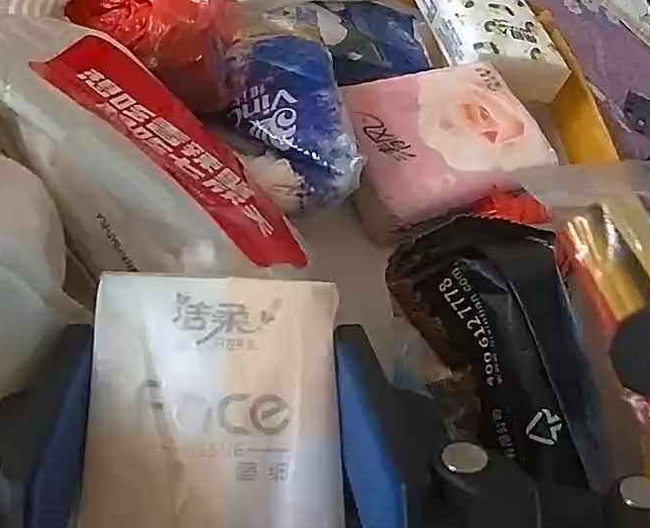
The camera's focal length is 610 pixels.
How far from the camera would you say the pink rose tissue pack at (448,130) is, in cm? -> 20.7
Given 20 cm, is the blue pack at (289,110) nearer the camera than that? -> yep
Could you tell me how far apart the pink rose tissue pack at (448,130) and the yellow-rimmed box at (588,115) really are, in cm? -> 9.9
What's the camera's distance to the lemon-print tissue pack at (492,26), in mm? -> 248
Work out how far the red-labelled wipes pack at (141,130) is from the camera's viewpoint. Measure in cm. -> 12.4
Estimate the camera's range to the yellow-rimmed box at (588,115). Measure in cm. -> 26.0
